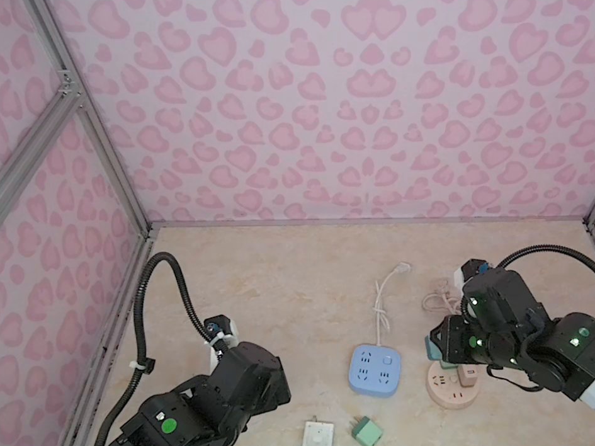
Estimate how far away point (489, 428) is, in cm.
88.7
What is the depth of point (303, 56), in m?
0.935
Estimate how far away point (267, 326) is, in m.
1.040
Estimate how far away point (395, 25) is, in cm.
90.0
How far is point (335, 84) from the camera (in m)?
0.982
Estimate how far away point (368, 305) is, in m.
1.054
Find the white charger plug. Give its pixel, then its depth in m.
(317, 435), 0.853 m
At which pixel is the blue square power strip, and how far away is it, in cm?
(376, 370), 93.5 cm
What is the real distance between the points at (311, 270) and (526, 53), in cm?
65.0
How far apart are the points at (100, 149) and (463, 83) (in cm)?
80.6
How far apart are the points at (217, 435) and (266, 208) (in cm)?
79.5
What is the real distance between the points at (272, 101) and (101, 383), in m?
0.694
